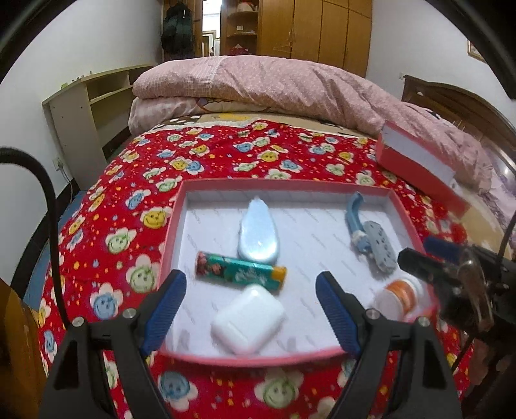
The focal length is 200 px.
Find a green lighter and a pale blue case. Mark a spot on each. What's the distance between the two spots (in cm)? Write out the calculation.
Green lighter: at (240, 272), depth ≈ 16.5 cm
Pale blue case: at (258, 232), depth ≈ 19.3 cm
Gap in the image plane ≈ 3.7 cm
Depth gap = 19.3 - 16.5 = 2.8 cm
Distance = √(gap in the image plane² + depth gap²) = √(3.7² + 2.8²) = 4.6 cm
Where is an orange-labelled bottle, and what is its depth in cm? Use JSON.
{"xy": [398, 298], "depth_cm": 12.8}
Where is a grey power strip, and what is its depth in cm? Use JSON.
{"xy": [381, 248], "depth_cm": 18.5}
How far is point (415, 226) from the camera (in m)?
0.233
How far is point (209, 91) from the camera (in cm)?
53.0
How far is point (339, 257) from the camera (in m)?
0.196
